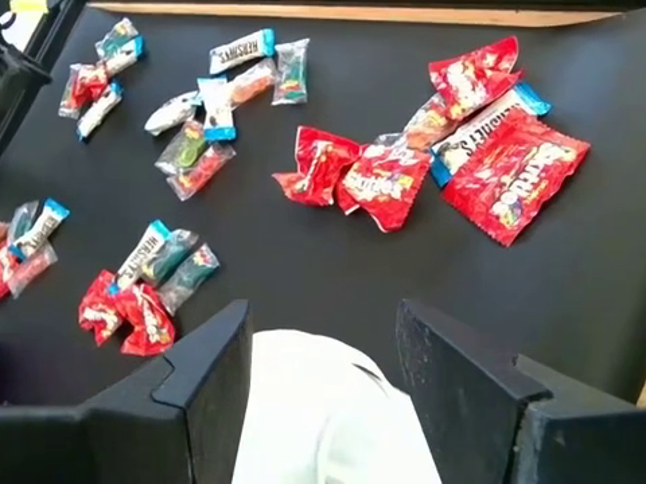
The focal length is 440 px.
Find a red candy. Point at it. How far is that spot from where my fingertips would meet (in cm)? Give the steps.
Where the fingertips would meet: at (331, 315), depth ~ 10.9 cm
Red candy: at (518, 167), depth ~ 30.4 cm
Ahead = object depth - fingertip depth = 30.4 - 10.9 = 19.5 cm
Right of the fingertips ~ 15.1 cm
Down from the fingertips ~ -7.1 cm
Distance = sqrt(ahead**2 + right**2 + down**2) = sqrt(19.5**2 + 15.1**2 + (-7.1)**2) = 25.7 cm
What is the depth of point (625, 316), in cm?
25.9
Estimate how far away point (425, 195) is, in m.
0.348
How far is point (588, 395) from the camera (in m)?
0.060
